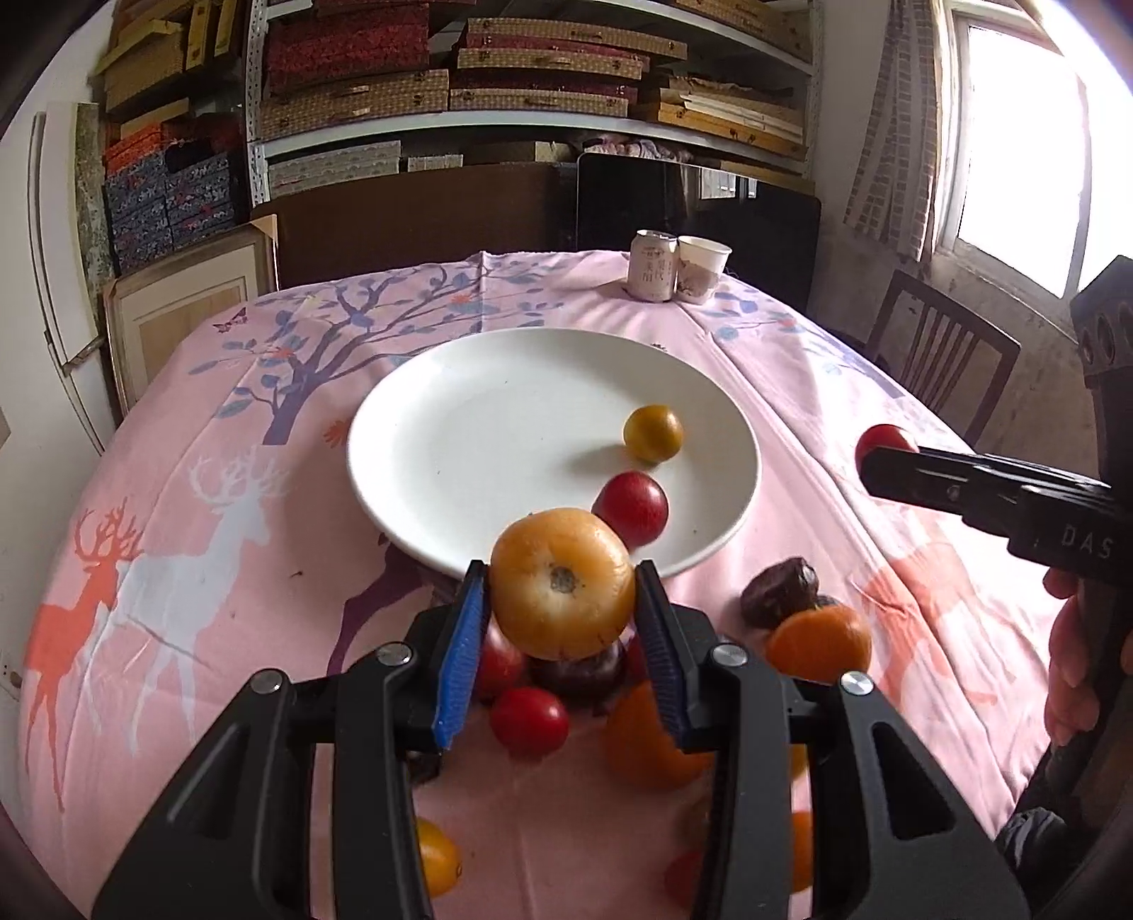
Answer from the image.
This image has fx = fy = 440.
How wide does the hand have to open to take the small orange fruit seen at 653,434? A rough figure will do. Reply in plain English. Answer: I'd estimate 39 mm.
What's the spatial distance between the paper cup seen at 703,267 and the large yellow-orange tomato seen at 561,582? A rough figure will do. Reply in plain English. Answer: Roughly 533 mm in a straight line.
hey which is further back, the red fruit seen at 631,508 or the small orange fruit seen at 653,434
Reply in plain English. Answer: The small orange fruit is farther.
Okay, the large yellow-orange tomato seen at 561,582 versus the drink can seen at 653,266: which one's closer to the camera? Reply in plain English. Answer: The large yellow-orange tomato.
